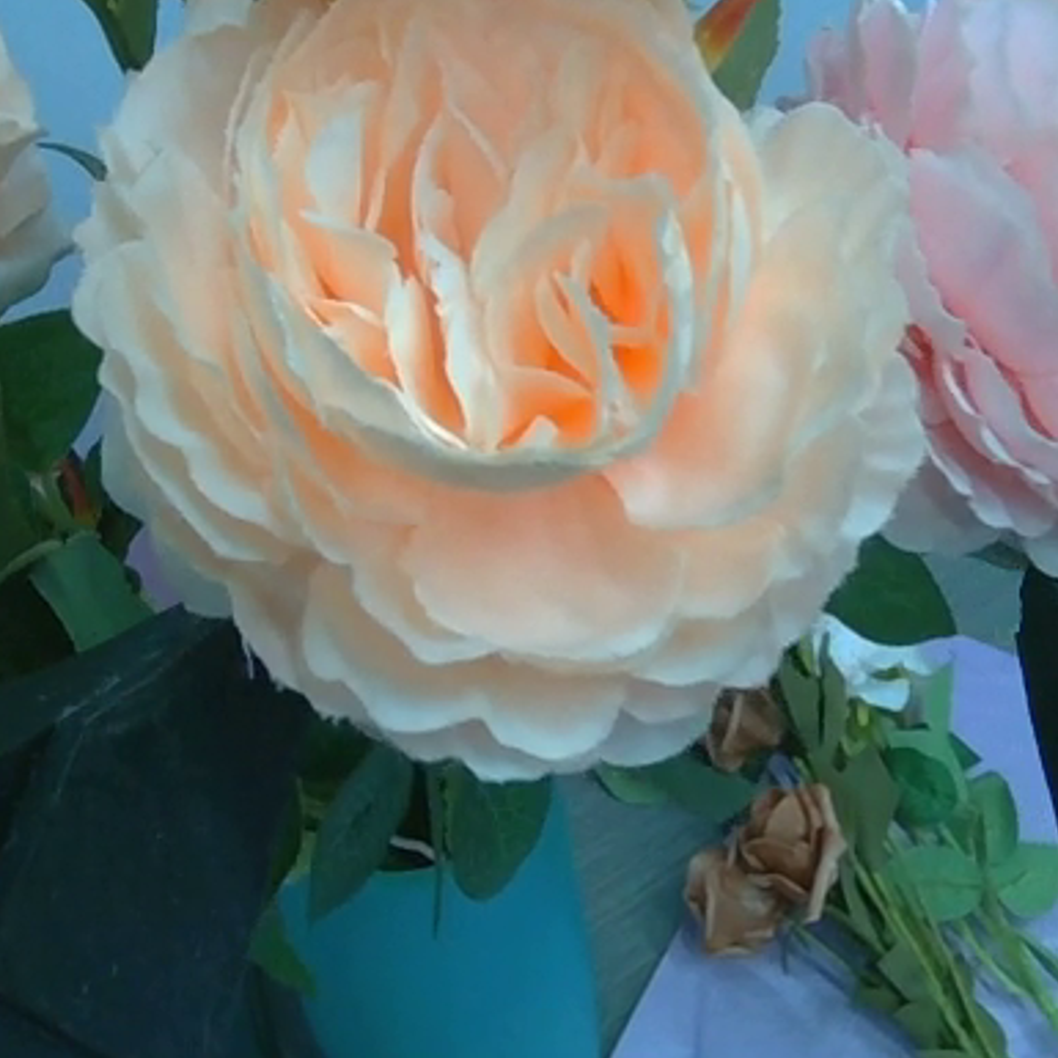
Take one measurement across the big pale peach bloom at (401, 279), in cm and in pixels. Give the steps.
Actual size ~ 7.0 cm
Opposite edges: (132, 82), (828, 593)
Apparent size = sqrt((828 - 132)**2 + (593 - 82)**2) = 863 px
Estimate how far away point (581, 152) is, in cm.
9.0
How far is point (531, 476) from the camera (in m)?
0.08
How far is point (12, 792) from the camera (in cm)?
8.2
